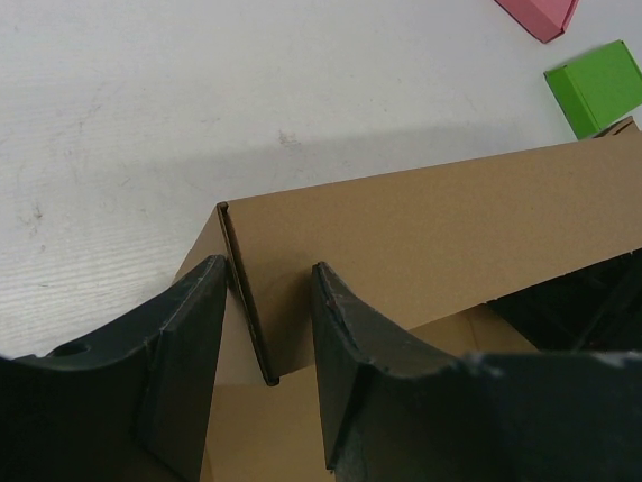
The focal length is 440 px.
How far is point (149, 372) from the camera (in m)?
0.07
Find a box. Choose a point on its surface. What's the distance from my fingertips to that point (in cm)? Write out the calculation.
Where the fingertips would meet: at (266, 269), depth ≈ 14.9 cm
Box: at (596, 87), depth ≈ 49.8 cm
Forward = object depth − fingertip depth = 49.8 − 14.9 = 34.9 cm
Right of the fingertips ≈ 36.5 cm
Down from the fingertips ≈ -16.7 cm
Total distance = √(forward² + right² + down²) = √(34.9² + 36.5² + (-16.7)²) = 53.2 cm
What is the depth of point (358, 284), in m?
0.16
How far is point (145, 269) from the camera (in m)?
0.31
